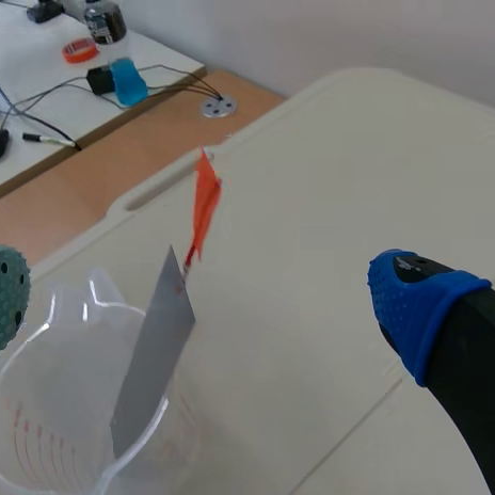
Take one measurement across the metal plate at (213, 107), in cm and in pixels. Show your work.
True span ≈ 7.3 cm
Edge pixels: (200, 109), (236, 104)
Apparent span = √((236 − 200)² + (109 − 104)²) = 36 px
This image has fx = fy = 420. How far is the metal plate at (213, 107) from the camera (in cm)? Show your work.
Depth = focal length × true span / apparent span = 420 × 7.3 / 36 = 85.2 cm
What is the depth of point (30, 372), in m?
0.215
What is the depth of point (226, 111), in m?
0.826
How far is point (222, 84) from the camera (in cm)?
89.0
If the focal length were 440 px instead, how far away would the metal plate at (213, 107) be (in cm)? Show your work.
Depth = focal length × true span / apparent span = 440 × 7.3 / 36 = 89.2 cm
